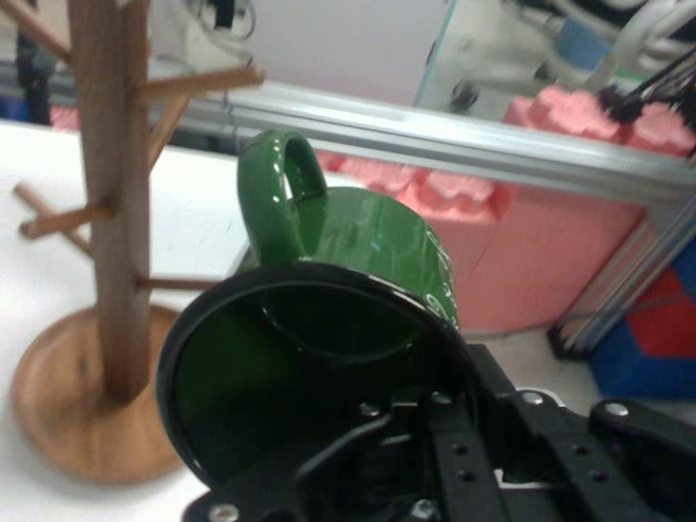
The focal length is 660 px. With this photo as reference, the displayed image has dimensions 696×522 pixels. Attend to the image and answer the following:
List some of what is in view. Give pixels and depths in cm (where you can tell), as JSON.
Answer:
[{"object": "green mug", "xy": [370, 261]}, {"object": "mug tree", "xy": [110, 216], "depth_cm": 32.2}]

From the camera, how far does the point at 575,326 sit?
136.0 centimetres

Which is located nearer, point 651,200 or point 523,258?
point 651,200

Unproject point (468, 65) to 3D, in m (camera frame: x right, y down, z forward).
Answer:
(0.428, -0.699, 2.370)

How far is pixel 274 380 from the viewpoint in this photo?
0.677ft

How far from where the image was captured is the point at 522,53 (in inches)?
100.33

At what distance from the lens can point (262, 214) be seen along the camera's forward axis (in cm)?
14.8

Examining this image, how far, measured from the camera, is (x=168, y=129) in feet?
1.11

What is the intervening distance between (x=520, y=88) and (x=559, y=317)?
3.467 feet

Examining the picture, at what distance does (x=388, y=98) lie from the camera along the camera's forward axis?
114.1cm

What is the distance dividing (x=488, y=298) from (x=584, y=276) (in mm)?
187

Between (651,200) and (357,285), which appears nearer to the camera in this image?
(357,285)

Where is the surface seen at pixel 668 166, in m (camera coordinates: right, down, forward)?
(0.497, -0.146, 1.034)

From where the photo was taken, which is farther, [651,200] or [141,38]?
[651,200]

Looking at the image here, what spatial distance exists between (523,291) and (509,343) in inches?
5.95

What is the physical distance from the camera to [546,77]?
2254 mm

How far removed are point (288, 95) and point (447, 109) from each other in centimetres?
131.6

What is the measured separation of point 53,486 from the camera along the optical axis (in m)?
0.44
